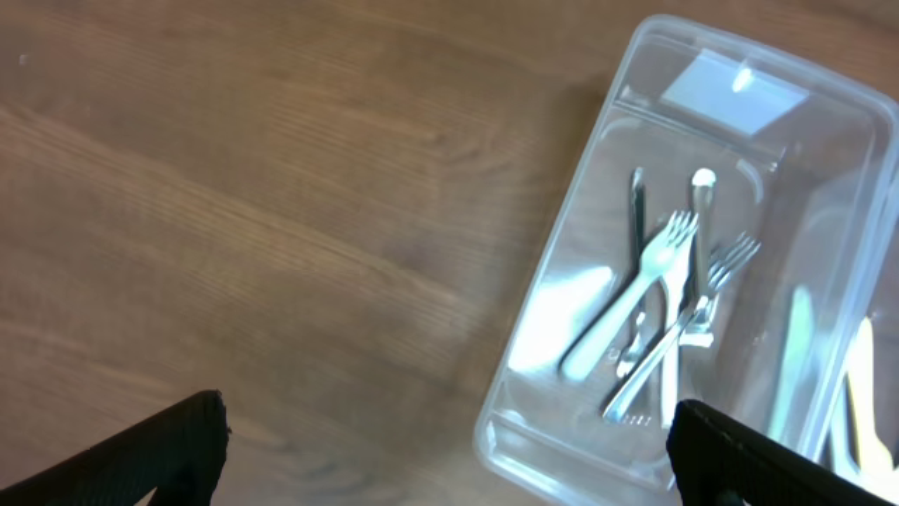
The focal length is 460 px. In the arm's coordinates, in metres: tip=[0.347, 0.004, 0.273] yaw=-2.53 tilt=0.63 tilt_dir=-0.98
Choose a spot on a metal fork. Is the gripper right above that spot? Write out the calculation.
Metal fork: pixel (738, 253)
Spot straight below the gripper: (443, 354)
Offset right in the picture ≈ 0.246 m
Offset up in the picture ≈ 0.085 m
Picture right, in the arm's axes = (cos(yaw), sin(yaw)) = (cos(-2.53), sin(-2.53)) = (-0.819, -0.574)
Picture up, in the arm's axes = (-sin(yaw), cos(yaw)) = (0.574, -0.819)
Move = offset right * picture right + offset up * picture up = 0.246 * (-0.819, -0.574) + 0.085 * (0.574, -0.819) = (-0.153, -0.211) m
Target = tip + move = (0.347, 0.004) + (-0.153, -0.211) = (0.194, -0.207) m
Distance to move = sqrt((-0.153)^2 + (-0.211)^2) = 0.261 m
Lined up (within 0.02 m)? 0.261 >= 0.02, so no
